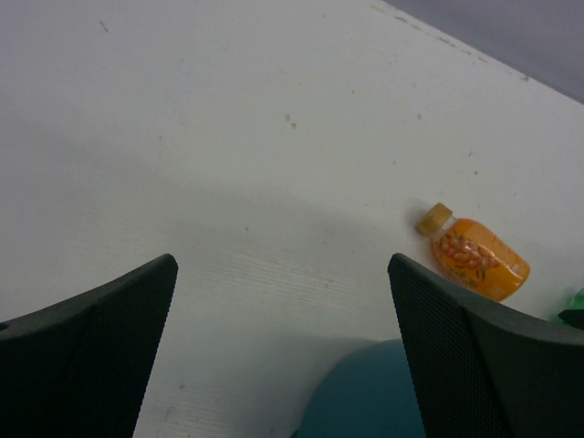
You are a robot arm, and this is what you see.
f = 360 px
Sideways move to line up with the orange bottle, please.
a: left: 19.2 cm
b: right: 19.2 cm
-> b
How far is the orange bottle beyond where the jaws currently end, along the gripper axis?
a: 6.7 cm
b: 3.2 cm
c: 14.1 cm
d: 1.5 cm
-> c
